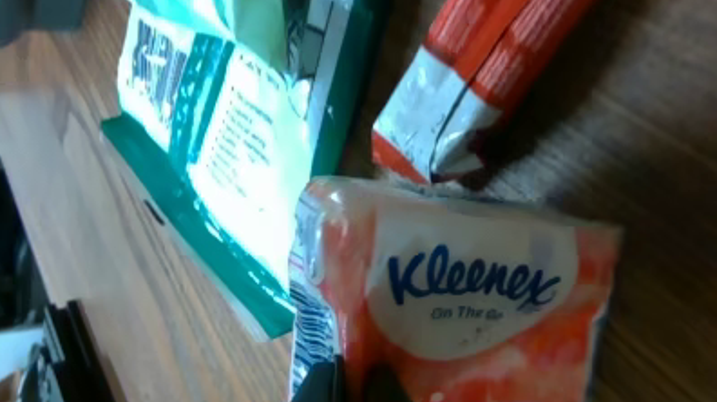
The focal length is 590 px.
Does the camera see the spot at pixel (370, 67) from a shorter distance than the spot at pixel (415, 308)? No
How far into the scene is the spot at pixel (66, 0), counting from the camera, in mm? 332 millimetres
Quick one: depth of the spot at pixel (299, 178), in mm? 163 millimetres
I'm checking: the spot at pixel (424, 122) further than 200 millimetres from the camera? No
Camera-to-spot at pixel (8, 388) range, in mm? 2992 millimetres
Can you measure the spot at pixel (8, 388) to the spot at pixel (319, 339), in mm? 3521 millimetres
